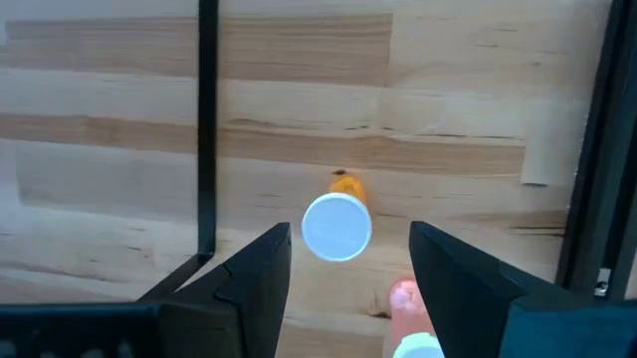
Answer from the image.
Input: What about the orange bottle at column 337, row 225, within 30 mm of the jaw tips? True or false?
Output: True
